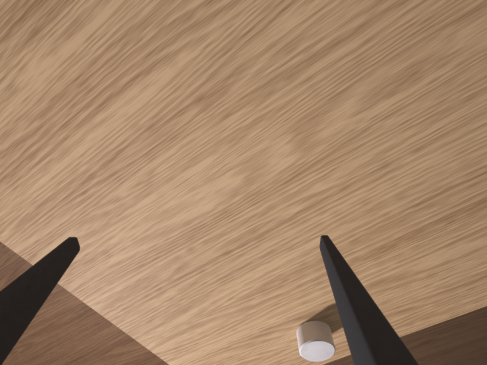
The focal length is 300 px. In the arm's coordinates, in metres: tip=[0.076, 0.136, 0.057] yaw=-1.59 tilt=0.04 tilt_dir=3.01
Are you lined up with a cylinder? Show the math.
Cylinder: pixel (315, 341)
Where the gripper would land: (224, 127)
Offset right in the picture ~ 0.083 m
Offset up in the picture ~ -0.217 m
Picture right, in the arm's axes = (cos(yaw), sin(yaw)) = (cos(-1.59), sin(-1.59)) = (-0.019, -1.000)
Picture up, in the arm's axes = (-sin(yaw), cos(yaw)) = (1.000, -0.019)
Move = offset right * picture right + offset up * picture up = 0.083 * (-0.019, -1.000) + (-0.217) * (1.000, -0.019) = (-0.219, -0.079) m
New position = tip + move = (0.076, 0.136) + (-0.219, -0.079) = (-0.143, 0.057) m
Length of the move = sqrt((-0.219)**2 + (-0.079)**2) = 0.233 m
Lined up (within 0.02 m)? 0.233 >= 0.02, so no
